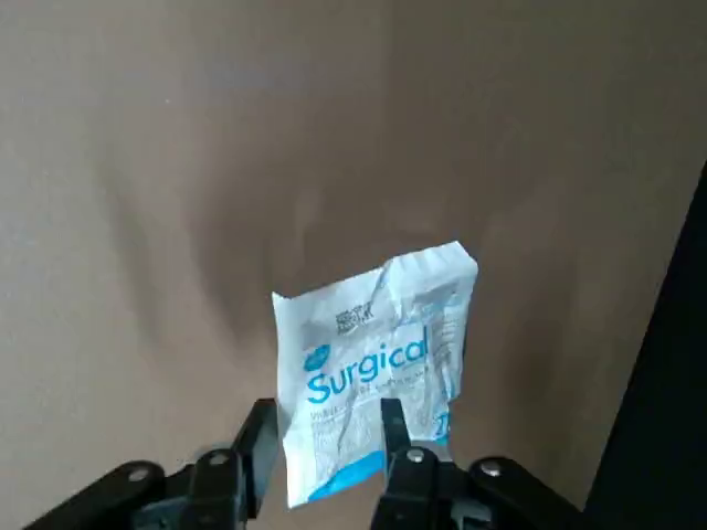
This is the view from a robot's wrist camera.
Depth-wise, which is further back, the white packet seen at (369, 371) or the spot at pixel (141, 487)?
white packet seen at (369, 371)
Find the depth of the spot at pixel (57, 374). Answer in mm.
135
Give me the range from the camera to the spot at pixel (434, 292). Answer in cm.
16.4
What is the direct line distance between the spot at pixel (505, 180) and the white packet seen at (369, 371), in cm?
10.9
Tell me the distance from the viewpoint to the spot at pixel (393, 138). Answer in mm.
161
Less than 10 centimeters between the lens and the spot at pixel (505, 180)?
No.
